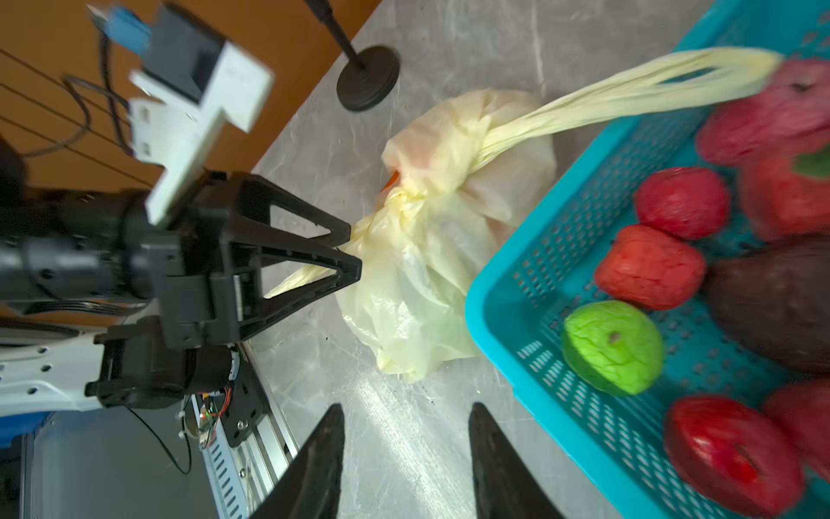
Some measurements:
Is the separation between the teal basket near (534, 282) and the tool tip below 40 centimetres? Answer yes or no. yes
Which sits nearest the claw tips: the bag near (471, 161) or the red apple near (733, 455)? bag
Relative to the gripper, is the green fruit on the left? Answer yes or no. no
Please estimate how far the green fruit lies ahead of the gripper tips along its pointing axis. Give it in cm. Leave out the unit. 9.9
